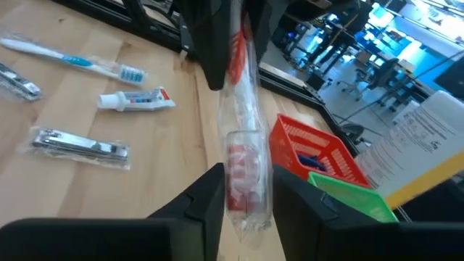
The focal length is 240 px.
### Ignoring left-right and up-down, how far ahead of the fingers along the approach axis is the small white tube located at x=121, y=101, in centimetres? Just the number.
17.6

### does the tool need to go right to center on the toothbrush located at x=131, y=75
No

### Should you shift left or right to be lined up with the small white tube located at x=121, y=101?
left

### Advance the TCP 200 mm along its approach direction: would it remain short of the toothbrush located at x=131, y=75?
Yes

